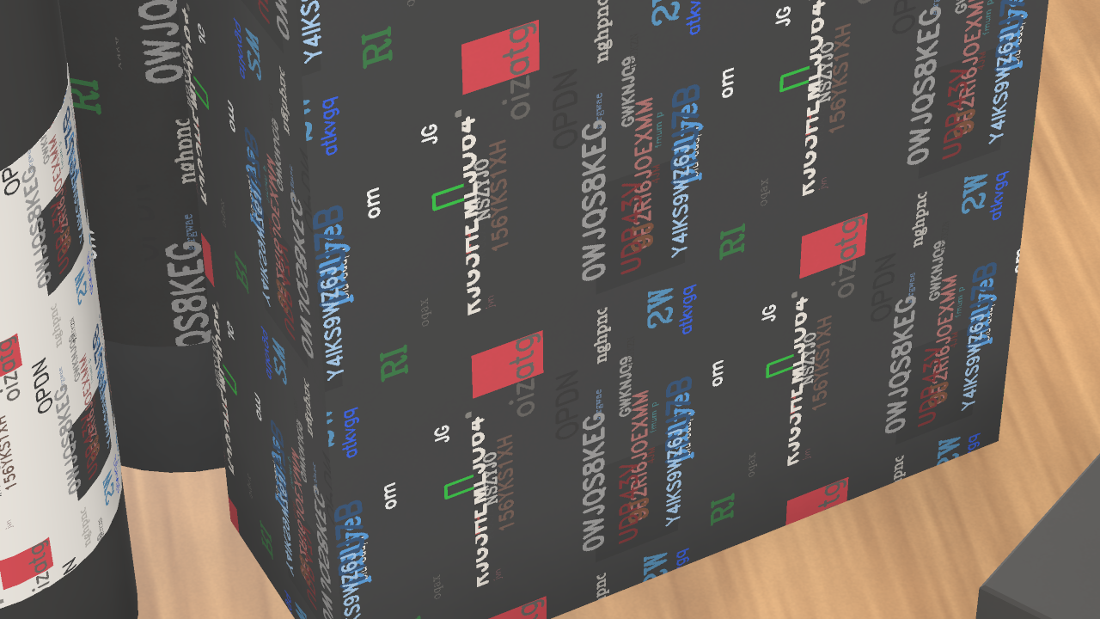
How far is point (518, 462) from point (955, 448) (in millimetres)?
125

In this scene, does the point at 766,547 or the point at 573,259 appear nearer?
the point at 573,259

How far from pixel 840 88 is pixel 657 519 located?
0.114m

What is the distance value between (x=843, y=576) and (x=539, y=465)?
3.39 inches

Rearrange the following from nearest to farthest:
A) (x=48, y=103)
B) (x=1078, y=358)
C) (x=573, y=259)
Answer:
(x=48, y=103) < (x=573, y=259) < (x=1078, y=358)

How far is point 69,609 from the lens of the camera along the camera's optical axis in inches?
27.39

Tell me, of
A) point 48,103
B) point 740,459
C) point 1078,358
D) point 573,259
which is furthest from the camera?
point 1078,358

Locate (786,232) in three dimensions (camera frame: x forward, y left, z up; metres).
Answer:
(0.693, -0.050, 0.016)

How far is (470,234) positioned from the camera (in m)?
0.647

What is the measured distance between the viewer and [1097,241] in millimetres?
830

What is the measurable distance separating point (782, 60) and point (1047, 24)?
257mm

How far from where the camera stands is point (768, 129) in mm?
671

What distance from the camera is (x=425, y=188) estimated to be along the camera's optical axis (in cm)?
63.4

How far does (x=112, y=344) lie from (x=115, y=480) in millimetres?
54

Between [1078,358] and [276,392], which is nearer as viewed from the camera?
[276,392]

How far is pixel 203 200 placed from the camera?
2.260 ft

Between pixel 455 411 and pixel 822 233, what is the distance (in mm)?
90

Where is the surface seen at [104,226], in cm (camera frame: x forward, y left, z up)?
(72.1, 9.9, 1.8)

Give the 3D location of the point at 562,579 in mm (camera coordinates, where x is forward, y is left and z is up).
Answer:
(726, -3, -60)

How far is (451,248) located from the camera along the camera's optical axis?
25.47 inches

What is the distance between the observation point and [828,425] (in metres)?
0.739

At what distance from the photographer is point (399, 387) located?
66.3 centimetres
